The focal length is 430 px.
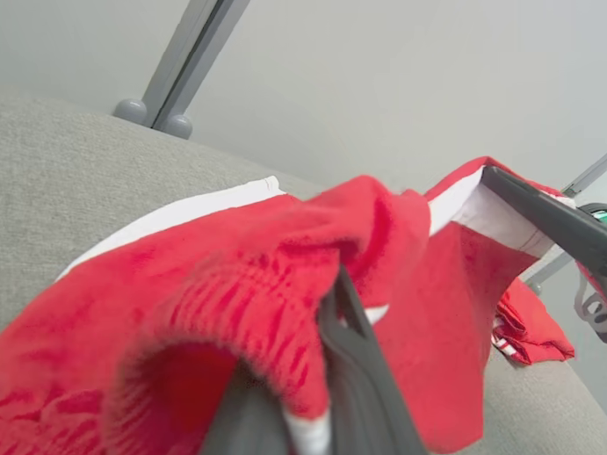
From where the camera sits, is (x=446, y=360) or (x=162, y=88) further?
(x=162, y=88)

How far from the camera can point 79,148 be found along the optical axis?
0.892 ft

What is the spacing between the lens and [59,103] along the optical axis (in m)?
0.30

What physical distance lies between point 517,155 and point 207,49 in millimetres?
753

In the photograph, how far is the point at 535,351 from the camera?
44.3 cm

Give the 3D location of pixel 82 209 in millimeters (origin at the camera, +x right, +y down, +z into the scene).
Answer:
(-116, -10, 231)

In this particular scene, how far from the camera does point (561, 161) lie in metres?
1.07

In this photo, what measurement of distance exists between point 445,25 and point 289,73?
262 millimetres

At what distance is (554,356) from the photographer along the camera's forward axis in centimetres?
47.9

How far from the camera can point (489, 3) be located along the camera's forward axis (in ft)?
2.22

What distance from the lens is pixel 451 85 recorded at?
775 millimetres

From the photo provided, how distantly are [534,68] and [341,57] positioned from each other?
411mm

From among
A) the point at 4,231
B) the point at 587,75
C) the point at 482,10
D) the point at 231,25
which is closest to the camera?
the point at 4,231

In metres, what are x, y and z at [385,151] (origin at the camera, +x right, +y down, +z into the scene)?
(0.161, -0.149, 0.843)

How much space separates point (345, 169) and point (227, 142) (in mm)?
247

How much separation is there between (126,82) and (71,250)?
0.44 metres

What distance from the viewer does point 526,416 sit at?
367 millimetres

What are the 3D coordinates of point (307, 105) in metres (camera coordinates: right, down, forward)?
(0.008, -0.198, 0.707)

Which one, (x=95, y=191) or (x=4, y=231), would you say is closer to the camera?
(x=4, y=231)

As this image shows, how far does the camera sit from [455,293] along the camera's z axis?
241mm

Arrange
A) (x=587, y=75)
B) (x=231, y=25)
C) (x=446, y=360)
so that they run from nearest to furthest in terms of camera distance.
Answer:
(x=446, y=360) → (x=231, y=25) → (x=587, y=75)

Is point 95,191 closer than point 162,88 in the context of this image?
Yes

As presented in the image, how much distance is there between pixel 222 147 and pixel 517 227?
1.783ft
